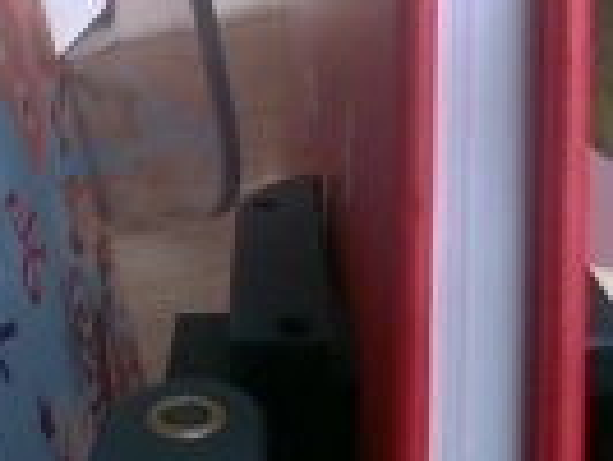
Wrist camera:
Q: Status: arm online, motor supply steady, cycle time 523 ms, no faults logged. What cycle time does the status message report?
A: 523 ms
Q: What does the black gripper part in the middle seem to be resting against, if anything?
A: It seems to be up against the side of a red book.
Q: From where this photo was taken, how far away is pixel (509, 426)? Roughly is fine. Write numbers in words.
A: three inches
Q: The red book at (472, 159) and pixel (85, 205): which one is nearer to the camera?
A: the red book at (472, 159)
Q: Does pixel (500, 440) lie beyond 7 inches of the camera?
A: no
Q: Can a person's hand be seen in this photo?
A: No
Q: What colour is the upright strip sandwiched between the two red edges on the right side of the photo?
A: White or pale grey
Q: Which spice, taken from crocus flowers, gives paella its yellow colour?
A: Saffron
